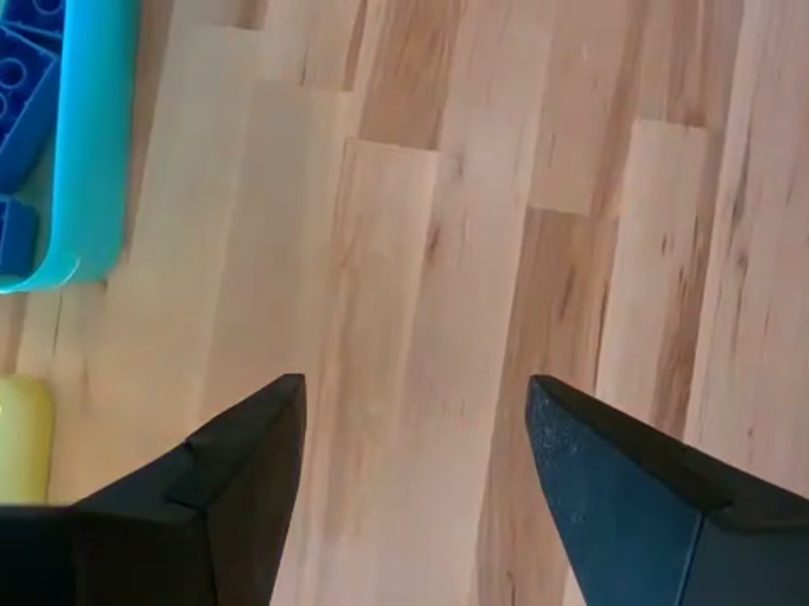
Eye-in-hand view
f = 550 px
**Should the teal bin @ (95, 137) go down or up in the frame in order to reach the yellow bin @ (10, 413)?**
down

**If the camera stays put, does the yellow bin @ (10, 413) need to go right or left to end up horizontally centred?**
right

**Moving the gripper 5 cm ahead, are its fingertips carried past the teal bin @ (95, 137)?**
no

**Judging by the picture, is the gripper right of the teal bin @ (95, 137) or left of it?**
right

